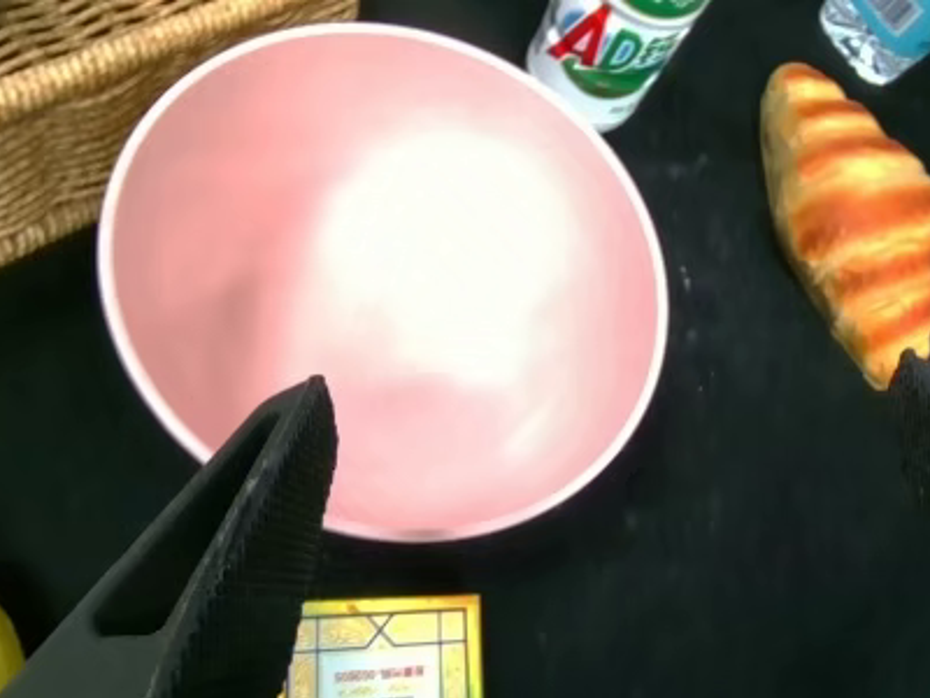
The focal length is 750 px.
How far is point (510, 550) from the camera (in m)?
0.26
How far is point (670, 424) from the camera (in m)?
0.29
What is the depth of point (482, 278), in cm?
26.4
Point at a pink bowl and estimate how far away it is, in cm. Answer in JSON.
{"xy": [375, 224], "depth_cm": 25.7}
